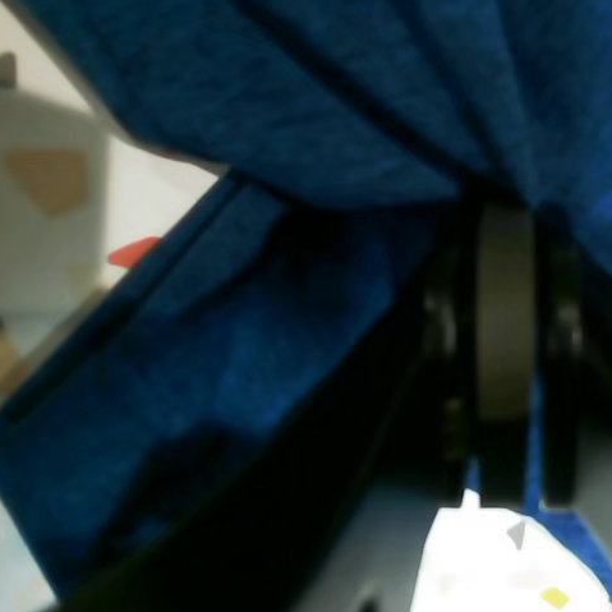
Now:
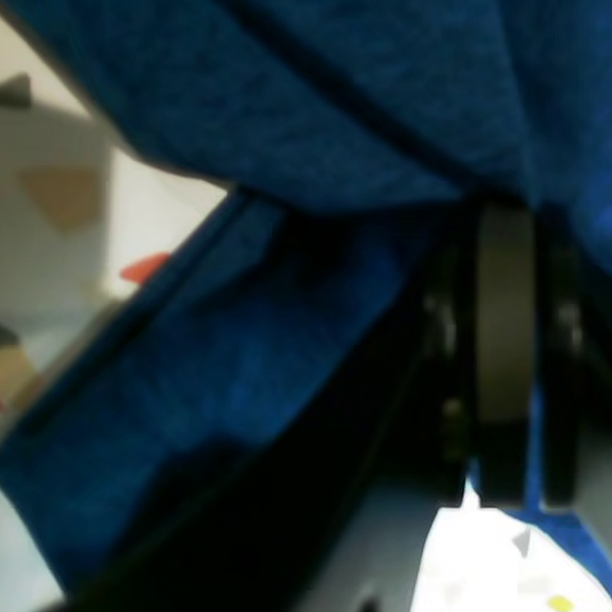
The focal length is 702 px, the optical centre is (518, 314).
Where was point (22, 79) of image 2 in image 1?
[7, 58]
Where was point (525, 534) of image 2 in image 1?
[520, 526]
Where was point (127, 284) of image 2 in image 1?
[116, 268]
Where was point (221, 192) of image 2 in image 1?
[213, 176]
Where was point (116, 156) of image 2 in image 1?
[109, 139]
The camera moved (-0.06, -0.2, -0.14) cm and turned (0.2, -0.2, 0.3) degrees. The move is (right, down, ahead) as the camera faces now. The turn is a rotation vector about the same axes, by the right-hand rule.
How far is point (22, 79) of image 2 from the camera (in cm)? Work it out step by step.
Match in image 1: (7, 58)
Lens distortion: small
Without the rotation = (7, 58) rotated by (-0.2, 0.2, -0.3) degrees = (10, 64)
Parallax in y = 64 - 79 = -15 px
Pixels from centre = 64 - 314 = -250 px
Depth = (focal length * move down - pixels from centre * move ahead) / parallax = (702 * (-0.2) - (-250) * (-0.14)) / (-15) = (-140.4 - 35) / (-15) = -175.4 / (-15) = 11.7 cm
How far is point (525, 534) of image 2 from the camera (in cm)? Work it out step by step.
Match in image 1: (520, 526)
Lens distortion: small
Without the rotation = (520, 526) rotated by (-0.2, 0.2, -0.3) degrees = (524, 529)
Parallax in y = 529 - 534 = -5 px, too small to triangulate
Depth ~ 18.0 cm
